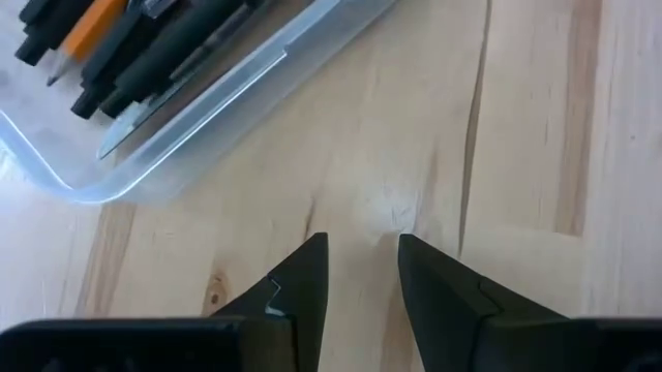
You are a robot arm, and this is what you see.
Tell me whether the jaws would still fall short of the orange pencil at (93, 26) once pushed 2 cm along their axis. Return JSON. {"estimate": true}
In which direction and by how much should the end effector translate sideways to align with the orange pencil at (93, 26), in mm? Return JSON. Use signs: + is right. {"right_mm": -100}
